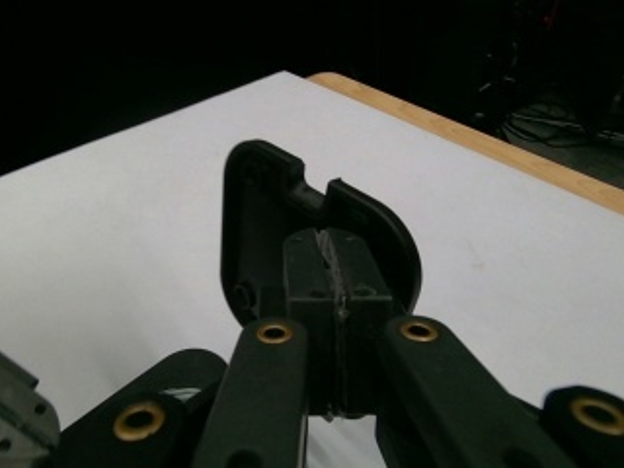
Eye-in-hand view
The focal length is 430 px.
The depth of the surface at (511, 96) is 1770 mm.
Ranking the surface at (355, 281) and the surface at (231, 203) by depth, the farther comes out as the surface at (231, 203).
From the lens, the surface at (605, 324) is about 263 mm away.
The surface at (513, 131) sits 1706 mm from the camera.
